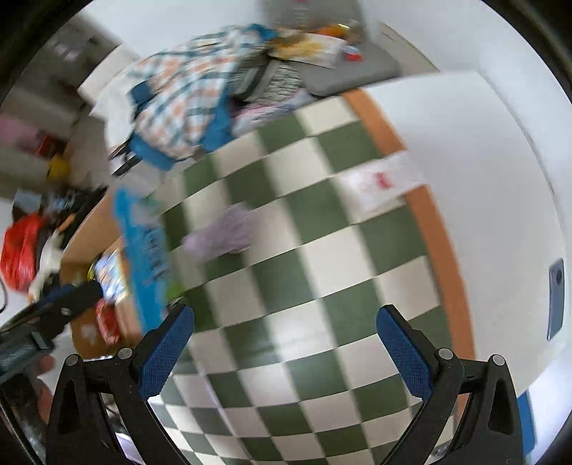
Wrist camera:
<question>camera to the spot at (x=375, y=175) distance pls
A) 15.2 cm B) 27.2 cm</question>
<answer>B) 27.2 cm</answer>
<question>How far is the spot at (x=287, y=85) from me, looking through this camera?
A) 112.9 cm B) 69.0 cm</question>
<answer>B) 69.0 cm</answer>
<question>how far away is the spot at (x=208, y=222) from the spot at (x=375, y=175)
A) 25.9 cm B) 38.6 cm</question>
<answer>A) 25.9 cm</answer>
